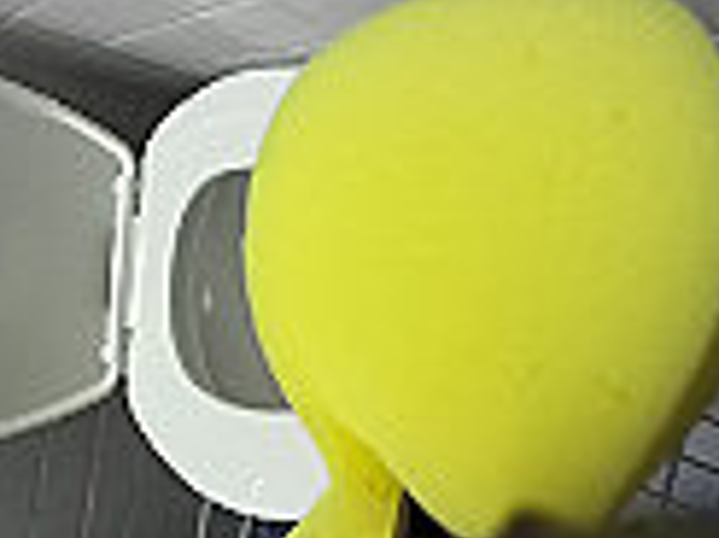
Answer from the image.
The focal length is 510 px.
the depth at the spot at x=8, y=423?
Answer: 51.7 cm
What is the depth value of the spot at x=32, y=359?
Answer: 53.3 cm
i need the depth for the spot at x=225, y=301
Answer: 56.7 cm
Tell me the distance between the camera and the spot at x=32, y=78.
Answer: 74.5 cm
